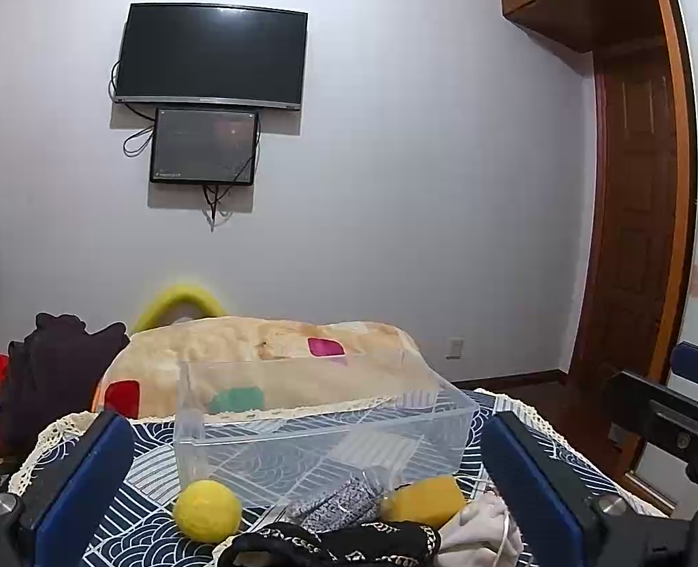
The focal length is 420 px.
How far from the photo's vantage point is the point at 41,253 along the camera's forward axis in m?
1.331

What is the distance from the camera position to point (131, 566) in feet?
0.696

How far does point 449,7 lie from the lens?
5.598ft

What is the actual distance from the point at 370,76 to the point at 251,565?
1.804 m

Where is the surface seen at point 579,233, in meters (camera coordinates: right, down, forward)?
(1.393, -0.303, 2.235)

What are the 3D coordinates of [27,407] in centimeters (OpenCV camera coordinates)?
(-58.0, 22.5, 57.2)

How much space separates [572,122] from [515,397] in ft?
5.286

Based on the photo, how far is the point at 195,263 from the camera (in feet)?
5.136

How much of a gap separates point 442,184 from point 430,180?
67 mm

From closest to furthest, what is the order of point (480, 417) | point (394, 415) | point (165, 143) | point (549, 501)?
point (549, 501) → point (480, 417) → point (394, 415) → point (165, 143)

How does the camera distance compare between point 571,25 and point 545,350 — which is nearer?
point 571,25

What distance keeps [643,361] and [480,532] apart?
6.964ft

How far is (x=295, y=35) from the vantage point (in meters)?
1.447

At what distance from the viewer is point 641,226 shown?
1.795 metres

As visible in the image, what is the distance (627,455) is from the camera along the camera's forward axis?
1.206 meters

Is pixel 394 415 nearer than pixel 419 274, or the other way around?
pixel 394 415

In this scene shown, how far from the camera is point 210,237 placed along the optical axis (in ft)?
5.146
